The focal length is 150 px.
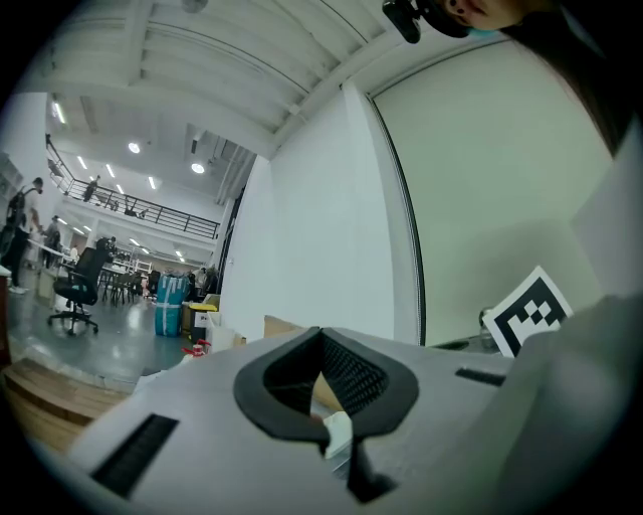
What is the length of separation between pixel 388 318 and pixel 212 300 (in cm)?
302.1

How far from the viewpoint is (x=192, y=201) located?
5429 millimetres

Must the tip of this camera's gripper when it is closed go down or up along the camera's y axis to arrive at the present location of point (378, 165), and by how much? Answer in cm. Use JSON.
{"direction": "up", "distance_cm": 35.8}

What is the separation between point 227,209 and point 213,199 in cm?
110.9

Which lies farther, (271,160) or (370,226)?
(271,160)

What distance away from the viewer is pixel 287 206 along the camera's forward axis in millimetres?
957

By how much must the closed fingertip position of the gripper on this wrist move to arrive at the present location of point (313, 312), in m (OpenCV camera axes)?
(-0.034, 0.159, 0.435)

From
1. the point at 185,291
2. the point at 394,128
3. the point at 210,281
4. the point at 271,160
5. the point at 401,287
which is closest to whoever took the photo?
the point at 401,287

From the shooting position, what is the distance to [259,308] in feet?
3.041

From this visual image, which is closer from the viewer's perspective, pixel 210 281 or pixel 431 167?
pixel 431 167

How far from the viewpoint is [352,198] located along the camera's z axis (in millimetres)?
536

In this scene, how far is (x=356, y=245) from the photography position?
464 millimetres

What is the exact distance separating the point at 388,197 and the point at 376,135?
0.397m

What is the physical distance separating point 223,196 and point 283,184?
7.135 m

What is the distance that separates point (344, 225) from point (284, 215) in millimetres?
557

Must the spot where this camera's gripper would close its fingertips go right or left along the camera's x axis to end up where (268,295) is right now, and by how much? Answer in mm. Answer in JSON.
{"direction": "left", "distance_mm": 322}

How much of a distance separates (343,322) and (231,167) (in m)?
6.729

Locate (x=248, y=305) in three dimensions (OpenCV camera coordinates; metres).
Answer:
(-0.568, 0.390, 1.091)

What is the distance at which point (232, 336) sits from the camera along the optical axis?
112.6 cm

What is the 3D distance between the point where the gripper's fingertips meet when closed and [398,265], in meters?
0.344

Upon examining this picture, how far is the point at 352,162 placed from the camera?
0.598 metres

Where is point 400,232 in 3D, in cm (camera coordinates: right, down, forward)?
(25.5, -7.3, 45.2)

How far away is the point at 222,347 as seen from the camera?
104.6cm

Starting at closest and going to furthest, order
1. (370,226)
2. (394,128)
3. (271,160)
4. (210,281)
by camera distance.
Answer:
(370,226), (394,128), (271,160), (210,281)

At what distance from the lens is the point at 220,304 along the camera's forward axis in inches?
77.59

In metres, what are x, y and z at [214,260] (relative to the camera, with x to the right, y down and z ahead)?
(-4.230, 0.174, 5.295)
